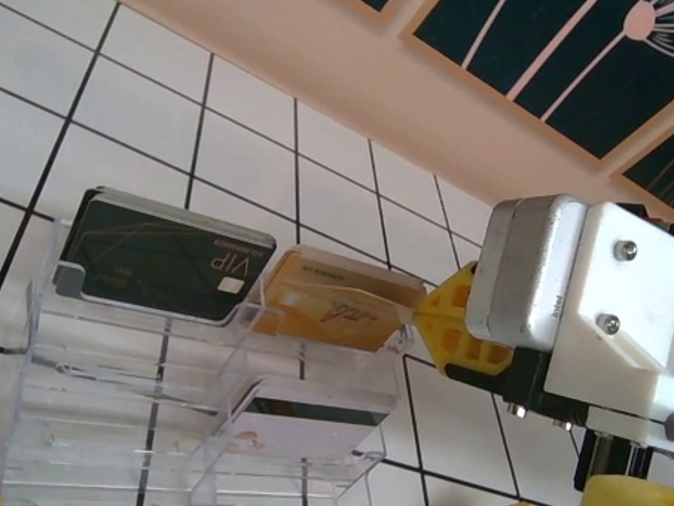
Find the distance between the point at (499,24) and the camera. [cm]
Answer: 64cm
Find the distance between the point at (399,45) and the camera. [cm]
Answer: 64cm
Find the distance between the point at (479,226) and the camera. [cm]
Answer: 72cm
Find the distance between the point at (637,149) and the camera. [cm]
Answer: 77cm
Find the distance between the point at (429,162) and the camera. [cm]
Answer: 73cm
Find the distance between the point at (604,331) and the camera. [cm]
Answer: 15cm
